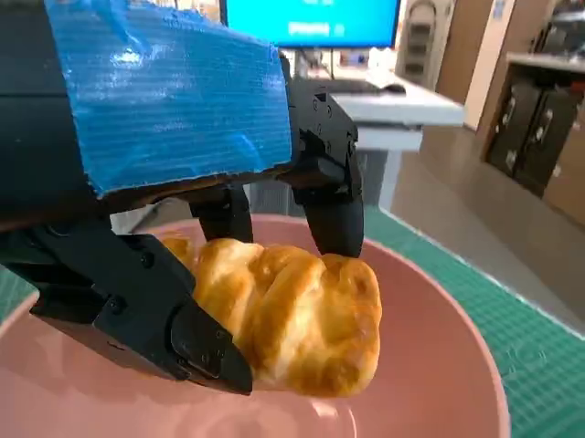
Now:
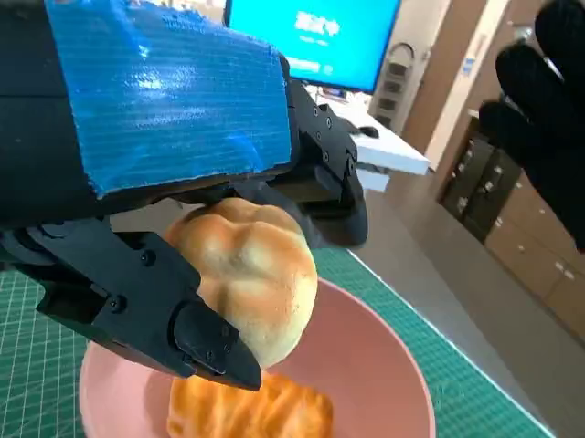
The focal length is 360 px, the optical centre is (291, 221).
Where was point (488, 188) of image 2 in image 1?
[539, 136]
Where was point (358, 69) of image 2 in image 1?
[373, 26]
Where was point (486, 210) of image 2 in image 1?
[540, 161]
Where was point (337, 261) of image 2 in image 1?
[369, 222]
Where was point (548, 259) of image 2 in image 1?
out of view
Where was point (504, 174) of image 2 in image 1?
[554, 119]
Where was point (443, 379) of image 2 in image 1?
[516, 340]
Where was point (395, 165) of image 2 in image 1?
[429, 120]
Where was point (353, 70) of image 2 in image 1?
[367, 28]
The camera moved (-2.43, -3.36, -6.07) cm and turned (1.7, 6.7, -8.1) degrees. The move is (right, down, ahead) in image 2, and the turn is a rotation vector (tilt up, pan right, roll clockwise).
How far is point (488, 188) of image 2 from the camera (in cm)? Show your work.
Match in image 1: (539, 136)
Lens distortion: small
With the camera's turn undone = (539, 136) rotated by (-1.7, -6.7, 8.1) degrees = (488, 183)
Disparity in y = 183 − 188 = -5 px, too small to triangulate
Depth by eye ≈ 274.0 cm
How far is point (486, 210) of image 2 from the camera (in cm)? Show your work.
Match in image 1: (540, 161)
Lens distortion: small
With the camera's turn undone = (540, 161) rotated by (-1.7, -6.7, 8.1) degrees = (486, 206)
Disparity in y = 206 − 210 = -4 px, too small to triangulate
Depth by eye ≈ 272.0 cm
